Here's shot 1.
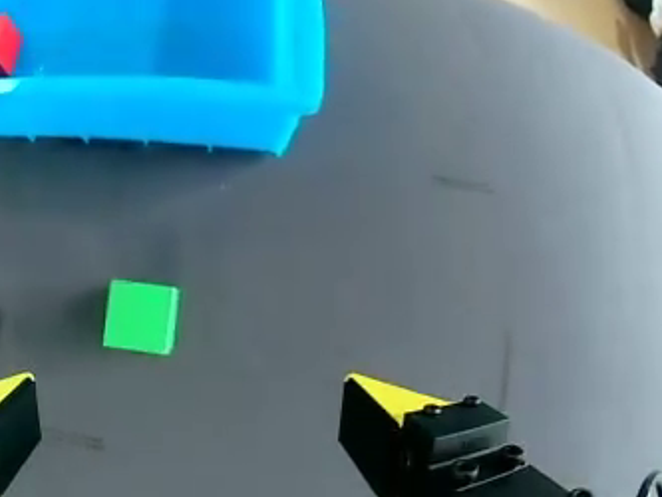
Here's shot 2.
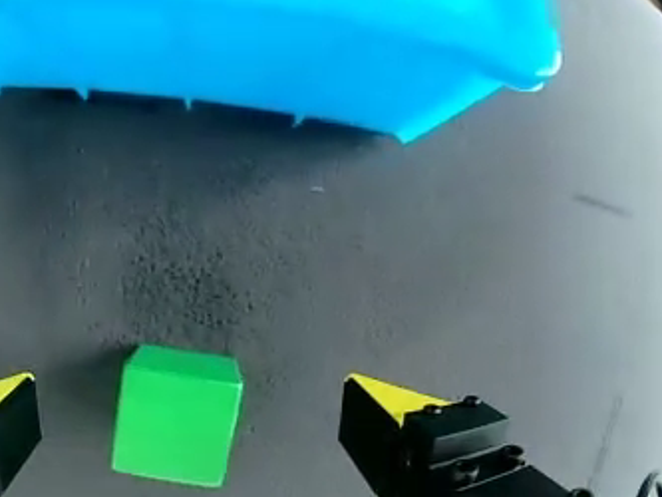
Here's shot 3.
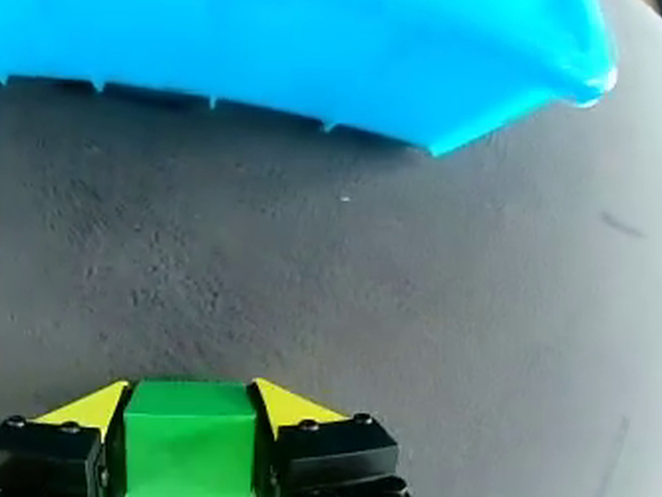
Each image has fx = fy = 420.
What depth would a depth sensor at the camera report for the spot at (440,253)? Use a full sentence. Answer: The spot at (440,253) lies at roughly 13.5 centimeters from the camera.
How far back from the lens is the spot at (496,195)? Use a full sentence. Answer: The distance between the lens and the spot at (496,195) is 14.3 centimeters.
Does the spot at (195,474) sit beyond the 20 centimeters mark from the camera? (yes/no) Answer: no
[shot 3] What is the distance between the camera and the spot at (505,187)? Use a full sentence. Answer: The spot at (505,187) is at a depth of 14.5 centimeters.
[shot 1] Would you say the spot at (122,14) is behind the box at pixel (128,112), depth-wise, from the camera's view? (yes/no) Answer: yes
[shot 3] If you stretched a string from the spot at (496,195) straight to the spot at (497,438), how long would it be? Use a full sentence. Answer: The 3D distance between the spot at (496,195) and the spot at (497,438) comes to 8.8 centimeters.
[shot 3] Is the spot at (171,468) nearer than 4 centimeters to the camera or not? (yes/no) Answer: no
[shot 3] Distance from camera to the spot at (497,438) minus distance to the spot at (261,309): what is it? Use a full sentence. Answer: Compared with the spot at (261,309), the spot at (497,438) is farther from the lens by 2.3 centimeters.
